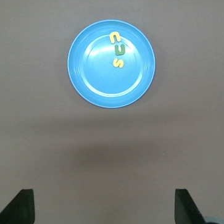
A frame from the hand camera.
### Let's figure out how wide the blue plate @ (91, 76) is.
About 7.8 in.

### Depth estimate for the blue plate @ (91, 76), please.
About 22.0 in.

